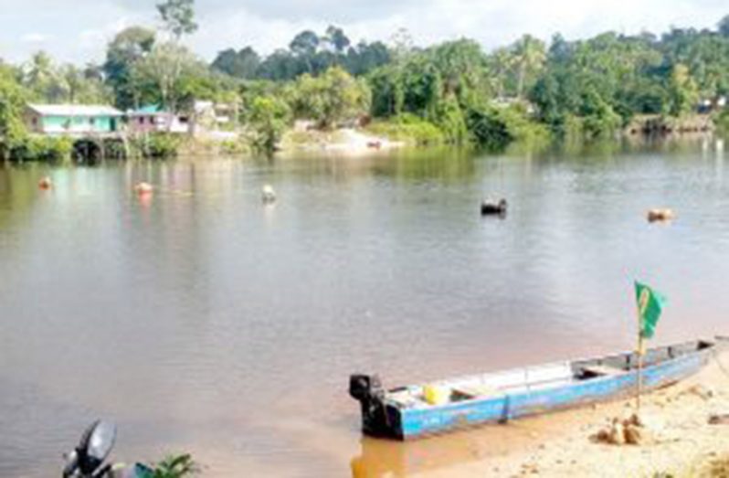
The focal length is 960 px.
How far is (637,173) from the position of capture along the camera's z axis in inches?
2859

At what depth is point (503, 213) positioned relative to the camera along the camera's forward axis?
4791 cm

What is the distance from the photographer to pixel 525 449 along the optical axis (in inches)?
680

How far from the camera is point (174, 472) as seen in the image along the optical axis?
11000 mm

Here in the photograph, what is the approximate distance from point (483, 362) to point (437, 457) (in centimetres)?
591

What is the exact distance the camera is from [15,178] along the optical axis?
69312 millimetres

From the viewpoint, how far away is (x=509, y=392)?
60.2ft

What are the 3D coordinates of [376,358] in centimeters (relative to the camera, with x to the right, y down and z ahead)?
(30, 288, 2305)

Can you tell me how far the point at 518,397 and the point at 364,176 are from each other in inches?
2082

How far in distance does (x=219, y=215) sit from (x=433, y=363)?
29.0m

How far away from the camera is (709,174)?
7050 centimetres

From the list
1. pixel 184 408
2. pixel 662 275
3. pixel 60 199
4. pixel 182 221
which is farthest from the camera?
pixel 60 199

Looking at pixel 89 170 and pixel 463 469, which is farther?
pixel 89 170

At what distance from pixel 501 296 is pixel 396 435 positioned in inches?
504

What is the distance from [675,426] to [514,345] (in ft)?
24.0

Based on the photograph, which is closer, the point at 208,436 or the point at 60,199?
the point at 208,436

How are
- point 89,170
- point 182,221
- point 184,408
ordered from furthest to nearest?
1. point 89,170
2. point 182,221
3. point 184,408

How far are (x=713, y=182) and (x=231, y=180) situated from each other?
33.0 meters

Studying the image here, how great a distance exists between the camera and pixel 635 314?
89.0 ft

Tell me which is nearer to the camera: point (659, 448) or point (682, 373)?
point (659, 448)

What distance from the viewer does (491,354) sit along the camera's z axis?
23406 millimetres

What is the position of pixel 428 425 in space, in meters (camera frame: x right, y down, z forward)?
(1.17, 3.38, 17.38)

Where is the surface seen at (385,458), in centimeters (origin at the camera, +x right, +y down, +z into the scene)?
(38, 392, 1711)
